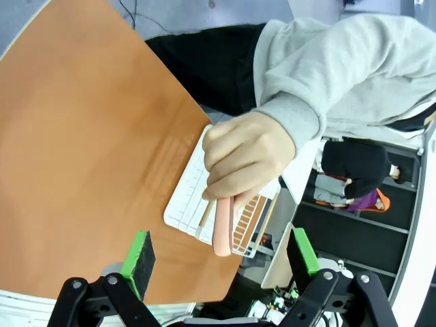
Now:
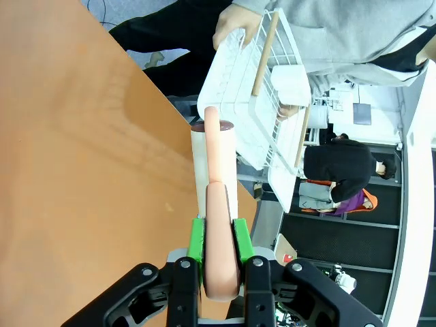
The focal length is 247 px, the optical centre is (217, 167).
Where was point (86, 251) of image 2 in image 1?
[114, 222]
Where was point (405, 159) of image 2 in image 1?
[424, 164]
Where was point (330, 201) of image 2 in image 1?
[344, 196]
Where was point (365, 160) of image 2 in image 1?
[381, 161]
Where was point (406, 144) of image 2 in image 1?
[427, 150]
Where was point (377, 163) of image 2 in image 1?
[392, 166]
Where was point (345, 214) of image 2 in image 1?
[359, 212]
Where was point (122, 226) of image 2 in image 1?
[145, 203]
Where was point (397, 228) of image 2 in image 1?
[406, 233]
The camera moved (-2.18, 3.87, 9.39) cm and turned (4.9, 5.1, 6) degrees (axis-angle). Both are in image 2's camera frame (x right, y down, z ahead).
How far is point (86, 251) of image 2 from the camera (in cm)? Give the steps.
Same point in image 1: (114, 222)
Lens distortion: too large to triangulate
Depth ≈ 39.1 cm
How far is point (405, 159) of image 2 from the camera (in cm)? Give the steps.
Same point in image 1: (424, 164)
Lens distortion: too large to triangulate
Depth ≈ 421.9 cm
